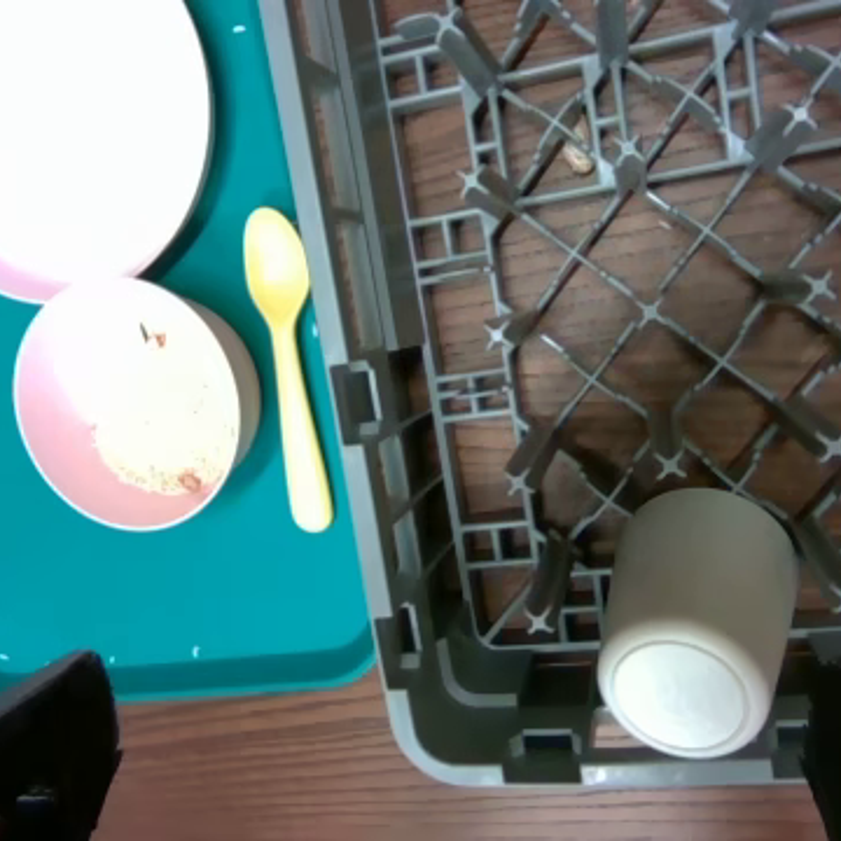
How long is the white cup in centimeters? No need to be exact. Number only.
Answer:
10
how far apart the grey rack @ (804, 325) and the teal tray @ (218, 603)
In centimeters, please. No need to be exact. Number only.
Answer:
33
Width across the white cup, please. In centimeters, please. No need to be exact. Number only.
Answer:
6
